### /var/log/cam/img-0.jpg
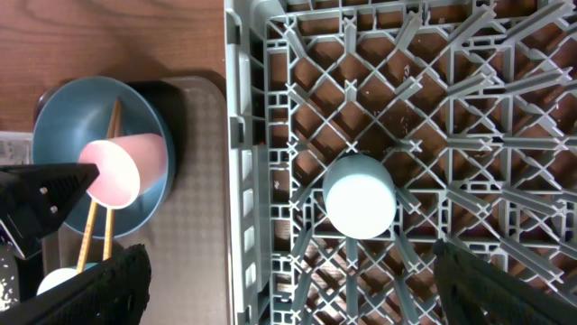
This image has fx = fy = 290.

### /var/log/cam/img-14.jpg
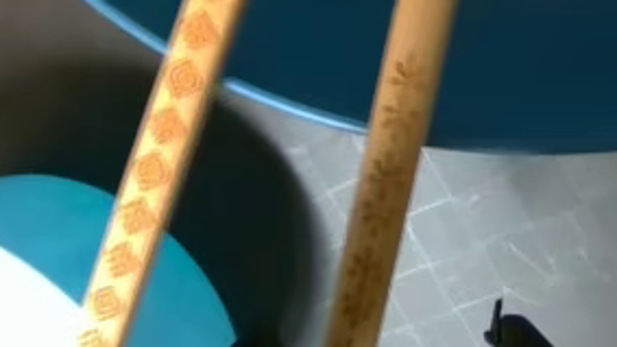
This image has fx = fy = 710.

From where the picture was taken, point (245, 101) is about 16.4 cm away.
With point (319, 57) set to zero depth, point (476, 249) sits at 4.2 cm.
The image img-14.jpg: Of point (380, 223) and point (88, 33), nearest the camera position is point (380, 223).
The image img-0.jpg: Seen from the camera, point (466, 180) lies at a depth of 31.1 cm.
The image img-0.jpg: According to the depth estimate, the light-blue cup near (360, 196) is 24.0 cm from the camera.
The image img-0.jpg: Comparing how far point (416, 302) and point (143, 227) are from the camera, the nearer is point (416, 302).
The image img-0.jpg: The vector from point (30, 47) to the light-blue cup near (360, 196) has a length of 53.3 cm.
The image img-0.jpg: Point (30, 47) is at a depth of 44.2 cm.
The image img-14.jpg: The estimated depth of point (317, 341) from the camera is 18.0 cm.
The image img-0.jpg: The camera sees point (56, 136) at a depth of 38.7 cm.
